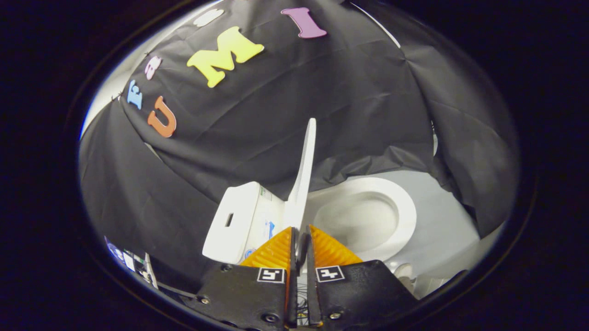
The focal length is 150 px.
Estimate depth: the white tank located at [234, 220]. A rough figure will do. approx. 0.42m
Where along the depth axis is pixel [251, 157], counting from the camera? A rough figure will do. approx. 1.10m
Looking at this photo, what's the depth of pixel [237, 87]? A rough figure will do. approx. 0.68m
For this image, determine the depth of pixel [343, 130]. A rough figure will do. approx. 0.92m
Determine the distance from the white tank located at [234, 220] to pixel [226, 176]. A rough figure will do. approx. 0.94m
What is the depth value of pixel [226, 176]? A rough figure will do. approx. 1.25m
